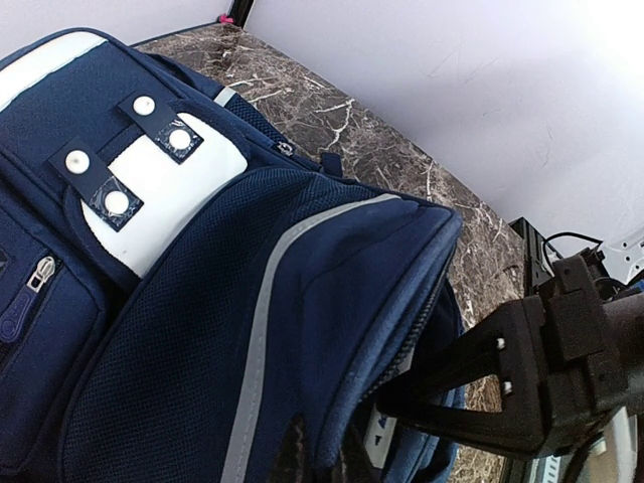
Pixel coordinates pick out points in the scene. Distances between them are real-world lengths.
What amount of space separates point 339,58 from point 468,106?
259 millimetres

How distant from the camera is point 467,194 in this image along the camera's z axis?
21.90 inches

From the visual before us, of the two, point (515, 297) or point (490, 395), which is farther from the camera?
point (515, 297)

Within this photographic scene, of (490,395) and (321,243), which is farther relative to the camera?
(490,395)

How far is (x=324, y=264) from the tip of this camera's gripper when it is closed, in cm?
5.2

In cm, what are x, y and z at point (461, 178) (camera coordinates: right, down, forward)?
(29.6, -12.8, 64.0)

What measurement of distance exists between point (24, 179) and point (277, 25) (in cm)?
62.5

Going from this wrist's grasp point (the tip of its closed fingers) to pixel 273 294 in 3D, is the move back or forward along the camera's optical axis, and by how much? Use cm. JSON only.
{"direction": "forward", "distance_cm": 3.6}

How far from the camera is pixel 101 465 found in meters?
0.11

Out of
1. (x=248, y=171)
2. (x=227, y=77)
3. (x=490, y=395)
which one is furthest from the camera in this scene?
(x=227, y=77)

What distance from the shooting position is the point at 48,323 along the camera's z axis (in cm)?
12.9

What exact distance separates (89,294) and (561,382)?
0.21 meters

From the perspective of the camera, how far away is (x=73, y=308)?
140 millimetres

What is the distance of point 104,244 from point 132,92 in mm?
109

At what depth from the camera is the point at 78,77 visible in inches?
6.95

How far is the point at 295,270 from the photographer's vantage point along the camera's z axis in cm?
12.5

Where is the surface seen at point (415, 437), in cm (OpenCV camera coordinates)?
(6.2, 11.8, 18.1)

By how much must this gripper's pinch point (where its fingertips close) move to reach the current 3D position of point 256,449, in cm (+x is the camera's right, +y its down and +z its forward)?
(-2.2, 1.5, 0.8)

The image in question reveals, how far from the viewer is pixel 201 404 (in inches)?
5.33

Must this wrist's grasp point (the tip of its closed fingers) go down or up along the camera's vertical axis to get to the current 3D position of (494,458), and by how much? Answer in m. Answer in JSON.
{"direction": "down", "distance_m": 0.180}

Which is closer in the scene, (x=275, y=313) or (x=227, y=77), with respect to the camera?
(x=275, y=313)

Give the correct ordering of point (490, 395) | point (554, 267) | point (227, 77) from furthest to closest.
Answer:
point (227, 77)
point (490, 395)
point (554, 267)

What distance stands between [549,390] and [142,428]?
0.16 metres

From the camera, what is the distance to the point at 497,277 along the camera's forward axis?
0.46m

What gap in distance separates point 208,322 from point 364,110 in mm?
502

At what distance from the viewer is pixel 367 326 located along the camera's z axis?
82mm

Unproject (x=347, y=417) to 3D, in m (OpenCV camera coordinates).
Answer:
(0.008, 0.041, 0.074)
